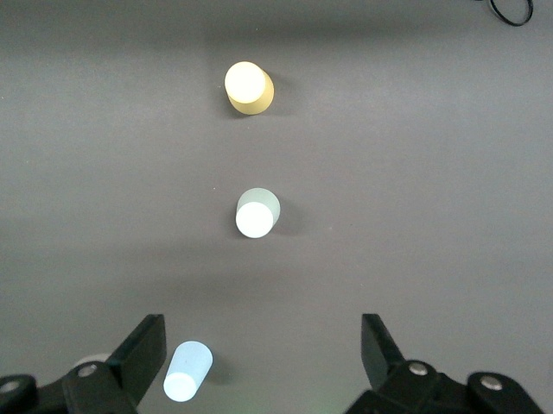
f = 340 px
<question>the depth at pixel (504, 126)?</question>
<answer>~55.7 cm</answer>
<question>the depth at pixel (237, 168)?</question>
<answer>~57.9 cm</answer>
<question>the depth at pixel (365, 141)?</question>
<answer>~56.7 cm</answer>
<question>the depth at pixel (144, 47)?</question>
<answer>~54.4 cm</answer>
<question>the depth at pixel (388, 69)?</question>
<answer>~54.4 cm</answer>
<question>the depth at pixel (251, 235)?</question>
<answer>~50.7 cm</answer>
